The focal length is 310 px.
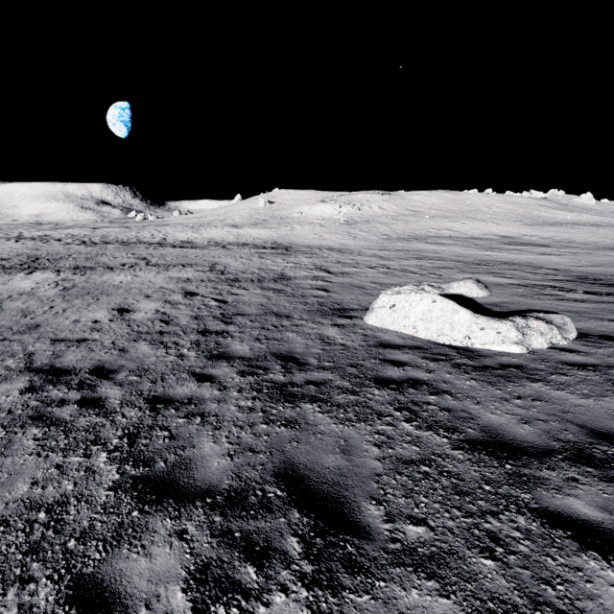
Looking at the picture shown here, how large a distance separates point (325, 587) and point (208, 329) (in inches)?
317

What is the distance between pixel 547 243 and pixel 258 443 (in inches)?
1618

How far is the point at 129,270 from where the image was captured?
20531mm

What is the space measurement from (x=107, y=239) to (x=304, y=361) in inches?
1842

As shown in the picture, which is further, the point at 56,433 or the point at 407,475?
the point at 56,433

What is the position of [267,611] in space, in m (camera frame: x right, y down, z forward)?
(-0.29, 2.22, 2.24)

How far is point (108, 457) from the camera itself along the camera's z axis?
3.97m

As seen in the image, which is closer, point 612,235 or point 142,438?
point 142,438

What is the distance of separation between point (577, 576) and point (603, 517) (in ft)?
2.78

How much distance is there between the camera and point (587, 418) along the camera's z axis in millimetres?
4457

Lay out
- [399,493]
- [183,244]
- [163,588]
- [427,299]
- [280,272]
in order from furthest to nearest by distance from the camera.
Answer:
[183,244]
[280,272]
[427,299]
[399,493]
[163,588]

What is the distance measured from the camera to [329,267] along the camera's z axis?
845 inches

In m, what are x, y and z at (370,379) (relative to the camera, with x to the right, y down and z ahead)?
(1.25, 1.42, 6.00)

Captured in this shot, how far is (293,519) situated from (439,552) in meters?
1.32

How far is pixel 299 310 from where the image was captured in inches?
464

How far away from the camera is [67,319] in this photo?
1091cm

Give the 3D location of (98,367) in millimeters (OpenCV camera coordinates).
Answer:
(-4747, 1386, 6984)

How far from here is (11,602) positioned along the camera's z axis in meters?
2.36

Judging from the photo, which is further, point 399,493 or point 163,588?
point 399,493

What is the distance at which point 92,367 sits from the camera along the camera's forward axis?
700 centimetres

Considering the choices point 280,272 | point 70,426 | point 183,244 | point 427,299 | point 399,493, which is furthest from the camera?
point 183,244

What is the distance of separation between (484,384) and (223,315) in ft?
28.1

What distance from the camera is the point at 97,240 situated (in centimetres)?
4191
